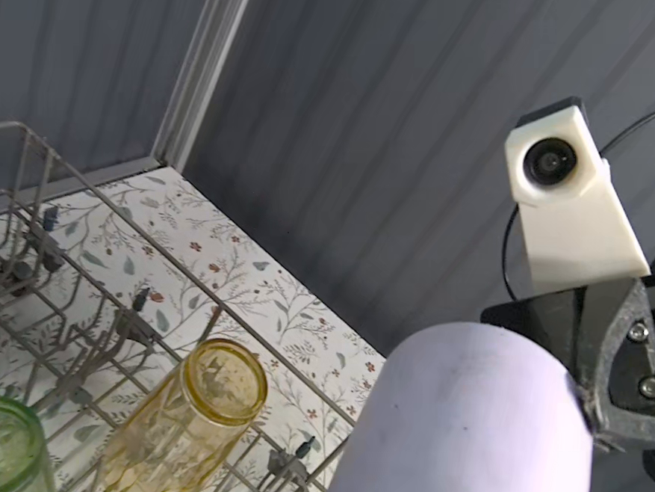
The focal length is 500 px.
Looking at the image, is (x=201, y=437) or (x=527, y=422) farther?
(x=201, y=437)

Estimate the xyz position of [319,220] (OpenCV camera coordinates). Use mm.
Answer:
(-11, -32, 779)

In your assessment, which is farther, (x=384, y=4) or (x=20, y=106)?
(x=384, y=4)

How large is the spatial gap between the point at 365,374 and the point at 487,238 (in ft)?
0.799

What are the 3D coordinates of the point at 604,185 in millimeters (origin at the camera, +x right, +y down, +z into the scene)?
(116, -23, 208)

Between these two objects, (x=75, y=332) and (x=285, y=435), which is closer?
(x=75, y=332)

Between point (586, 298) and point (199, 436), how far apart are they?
248mm

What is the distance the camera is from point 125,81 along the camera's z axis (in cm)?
67.7

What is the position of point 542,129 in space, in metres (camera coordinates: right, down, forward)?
(0.090, -0.044, 0.212)

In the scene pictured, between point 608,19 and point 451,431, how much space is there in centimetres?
57.7

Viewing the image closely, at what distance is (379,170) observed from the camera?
715 millimetres

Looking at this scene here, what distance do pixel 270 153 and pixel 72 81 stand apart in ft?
0.900

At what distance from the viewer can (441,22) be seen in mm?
631

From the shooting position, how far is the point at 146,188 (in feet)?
2.406

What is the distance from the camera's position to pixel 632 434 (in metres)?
0.172

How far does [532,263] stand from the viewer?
0.228 m

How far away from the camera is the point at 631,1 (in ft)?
1.794

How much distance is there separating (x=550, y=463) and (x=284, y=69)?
67.6 centimetres

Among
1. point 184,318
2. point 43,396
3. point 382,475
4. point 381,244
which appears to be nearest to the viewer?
point 382,475

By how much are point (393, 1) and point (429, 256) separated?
0.311 meters

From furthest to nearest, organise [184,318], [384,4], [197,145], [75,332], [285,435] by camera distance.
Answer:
[197,145] > [384,4] > [184,318] > [285,435] > [75,332]

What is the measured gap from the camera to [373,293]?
30.53 inches

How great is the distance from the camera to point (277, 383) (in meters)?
0.597
